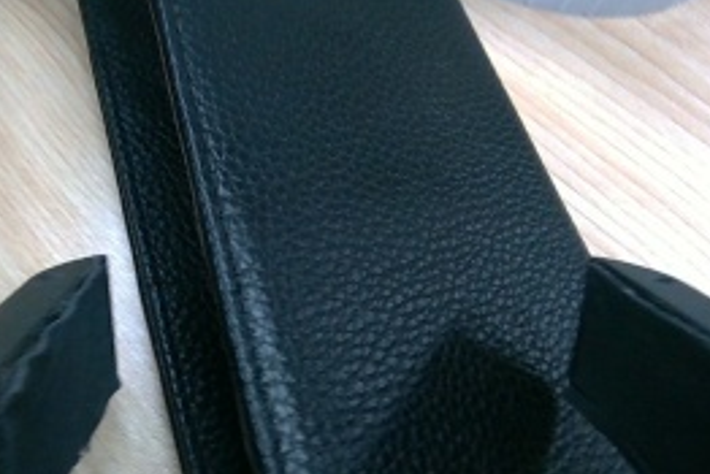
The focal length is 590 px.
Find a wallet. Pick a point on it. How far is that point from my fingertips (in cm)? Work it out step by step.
Where the fingertips would meet: at (338, 283), depth ≈ 11.2 cm
Wallet: at (361, 255), depth ≈ 9.1 cm
Ahead = object depth − fingertip depth = 9.1 − 11.2 = -2.1 cm
Right of the fingertips ≈ 0.2 cm
Down from the fingertips ≈ -0.5 cm
Straight-line distance = √(ahead² + right² + down²) = √((-2.1)² + 0.2² + (-0.5)²) = 2.2 cm
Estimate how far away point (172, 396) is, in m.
0.113
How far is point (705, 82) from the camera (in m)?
0.182
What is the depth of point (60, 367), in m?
0.072
